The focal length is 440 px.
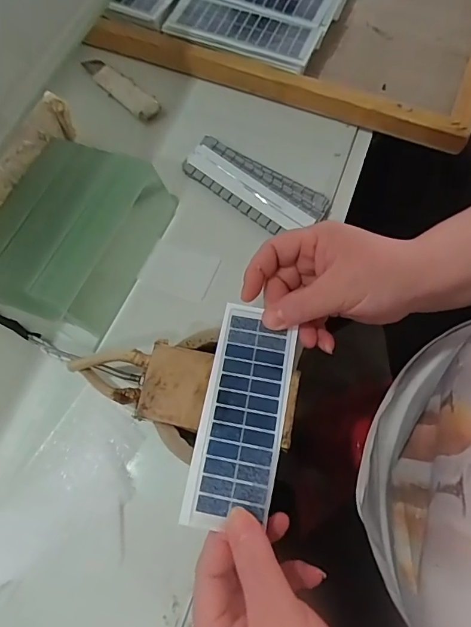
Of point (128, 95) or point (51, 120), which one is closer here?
point (51, 120)

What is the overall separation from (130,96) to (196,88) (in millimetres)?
67

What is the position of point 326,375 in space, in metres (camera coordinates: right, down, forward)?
(0.143, 0.097, 0.686)

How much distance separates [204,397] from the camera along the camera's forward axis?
11.24 inches

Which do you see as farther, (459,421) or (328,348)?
(328,348)

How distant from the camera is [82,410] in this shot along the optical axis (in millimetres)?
319

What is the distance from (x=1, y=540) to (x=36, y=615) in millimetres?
51

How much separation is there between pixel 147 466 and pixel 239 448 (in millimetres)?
79

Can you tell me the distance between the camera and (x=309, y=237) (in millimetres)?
296

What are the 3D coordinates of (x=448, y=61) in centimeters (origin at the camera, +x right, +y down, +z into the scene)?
(21.9, -25.9, 45.0)

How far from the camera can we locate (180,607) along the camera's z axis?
0.275 m

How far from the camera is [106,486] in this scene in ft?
0.987

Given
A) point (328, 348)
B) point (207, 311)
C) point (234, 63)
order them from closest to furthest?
1. point (328, 348)
2. point (207, 311)
3. point (234, 63)

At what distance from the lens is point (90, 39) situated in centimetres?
45.3

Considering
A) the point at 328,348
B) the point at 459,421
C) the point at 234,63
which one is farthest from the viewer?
the point at 234,63

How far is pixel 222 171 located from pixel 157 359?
0.625 feet

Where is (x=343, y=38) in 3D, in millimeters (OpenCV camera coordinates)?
(113, -288, 458)

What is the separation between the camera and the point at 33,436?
315 mm

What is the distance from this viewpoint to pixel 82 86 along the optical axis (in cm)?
44.3

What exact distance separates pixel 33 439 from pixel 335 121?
1.268ft

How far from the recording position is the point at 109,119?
43.4 centimetres

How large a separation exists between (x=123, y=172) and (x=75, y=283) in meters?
0.106

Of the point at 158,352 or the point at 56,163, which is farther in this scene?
the point at 56,163
